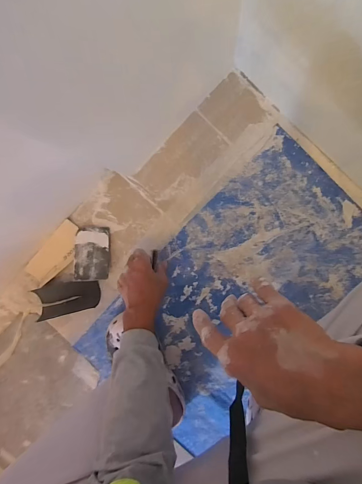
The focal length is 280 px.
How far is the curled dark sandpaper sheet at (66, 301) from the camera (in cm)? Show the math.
Opposite edges: (41, 303), (100, 288)
Physical size ≈ 13.5 cm
Size in pixels = sqrt((100 - 41)^2 + (303 - 288)^2) = 61 px
Depth = focal length * physical size / size in pixels = 280 * 13.5 / 61 = 62.0 cm
